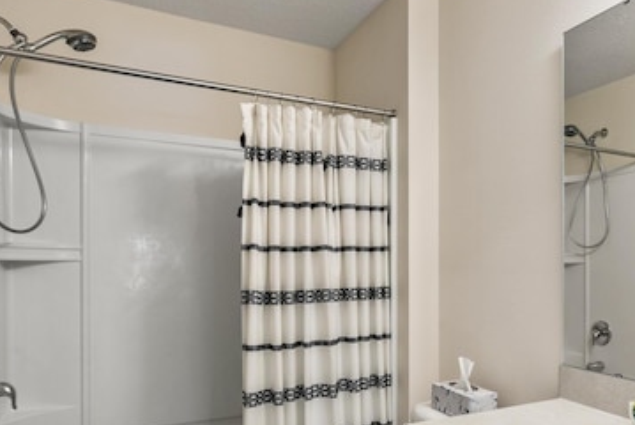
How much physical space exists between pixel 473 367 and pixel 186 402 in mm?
1526

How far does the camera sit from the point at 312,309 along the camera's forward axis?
1.90 metres

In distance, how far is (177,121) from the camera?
9.06 feet

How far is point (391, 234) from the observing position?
210 centimetres

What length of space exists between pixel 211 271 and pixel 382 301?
1.04 m

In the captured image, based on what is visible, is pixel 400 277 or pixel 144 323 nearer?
pixel 400 277

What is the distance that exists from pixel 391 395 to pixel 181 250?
4.34 feet

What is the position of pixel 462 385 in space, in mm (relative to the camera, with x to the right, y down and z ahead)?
(553, 660, 1724)

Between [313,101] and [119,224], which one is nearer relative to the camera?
[313,101]

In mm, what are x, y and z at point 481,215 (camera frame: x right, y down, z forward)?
(640, 9, 1802)

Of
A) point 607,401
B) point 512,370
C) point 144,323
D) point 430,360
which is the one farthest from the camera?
point 144,323

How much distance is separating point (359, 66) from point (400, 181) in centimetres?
82

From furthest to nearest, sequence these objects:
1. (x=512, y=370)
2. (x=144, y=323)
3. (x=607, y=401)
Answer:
(x=144, y=323), (x=512, y=370), (x=607, y=401)

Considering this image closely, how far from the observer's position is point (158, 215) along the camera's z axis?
104 inches

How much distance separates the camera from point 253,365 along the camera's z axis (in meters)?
1.80

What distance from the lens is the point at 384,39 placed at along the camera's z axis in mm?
2366

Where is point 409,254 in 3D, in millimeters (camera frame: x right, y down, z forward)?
(399, 179, 2029)

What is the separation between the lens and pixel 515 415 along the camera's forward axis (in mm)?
1181

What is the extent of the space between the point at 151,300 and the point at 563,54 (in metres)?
2.15

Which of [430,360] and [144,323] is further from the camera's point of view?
[144,323]

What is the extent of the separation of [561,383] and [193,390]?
1.88 m

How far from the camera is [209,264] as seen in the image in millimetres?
2671

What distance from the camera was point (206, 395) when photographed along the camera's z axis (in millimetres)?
2587
